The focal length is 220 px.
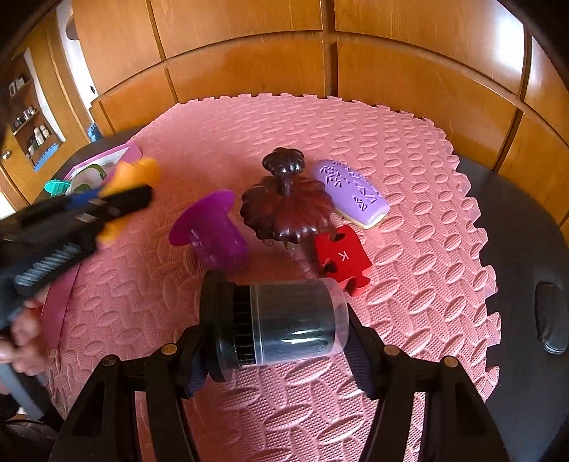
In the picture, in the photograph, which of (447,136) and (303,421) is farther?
(447,136)

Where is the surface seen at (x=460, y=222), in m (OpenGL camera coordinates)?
(0.179, 0.026, -0.162)

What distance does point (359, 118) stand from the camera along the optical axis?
0.276 metres

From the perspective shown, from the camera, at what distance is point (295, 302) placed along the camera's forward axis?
9.4cm

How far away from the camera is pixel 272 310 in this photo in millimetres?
91

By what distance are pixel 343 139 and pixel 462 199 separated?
0.163 metres

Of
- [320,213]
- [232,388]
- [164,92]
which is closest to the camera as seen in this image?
[232,388]

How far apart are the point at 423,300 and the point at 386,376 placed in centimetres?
9.3

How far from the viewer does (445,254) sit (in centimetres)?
14.6

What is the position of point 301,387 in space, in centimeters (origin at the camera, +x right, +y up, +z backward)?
(1.2, -8.1, -10.9)

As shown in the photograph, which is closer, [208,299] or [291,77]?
[208,299]

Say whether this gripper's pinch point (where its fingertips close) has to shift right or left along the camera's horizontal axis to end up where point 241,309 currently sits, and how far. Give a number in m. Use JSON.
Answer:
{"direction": "left", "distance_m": 0.018}

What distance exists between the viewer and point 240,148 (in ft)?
0.806

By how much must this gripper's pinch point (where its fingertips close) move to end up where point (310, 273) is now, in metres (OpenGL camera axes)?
(0.020, 0.019, -0.021)

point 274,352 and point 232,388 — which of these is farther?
point 232,388

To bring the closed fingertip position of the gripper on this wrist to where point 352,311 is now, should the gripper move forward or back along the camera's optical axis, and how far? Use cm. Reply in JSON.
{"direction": "back", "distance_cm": 2.9}

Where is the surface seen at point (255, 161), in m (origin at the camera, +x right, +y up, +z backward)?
(-0.027, 0.095, -0.226)

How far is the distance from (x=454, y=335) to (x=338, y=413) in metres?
0.098

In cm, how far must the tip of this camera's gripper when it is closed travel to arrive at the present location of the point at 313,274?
3.5

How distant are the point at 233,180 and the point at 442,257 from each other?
0.685 feet

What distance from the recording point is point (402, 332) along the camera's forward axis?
4.71 inches

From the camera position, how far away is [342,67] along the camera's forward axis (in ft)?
0.908

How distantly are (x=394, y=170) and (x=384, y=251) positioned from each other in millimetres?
110

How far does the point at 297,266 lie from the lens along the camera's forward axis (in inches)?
6.05

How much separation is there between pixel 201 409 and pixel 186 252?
120mm

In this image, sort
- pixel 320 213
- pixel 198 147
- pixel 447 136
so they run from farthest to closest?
pixel 447 136, pixel 198 147, pixel 320 213

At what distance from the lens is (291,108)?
30.6 centimetres
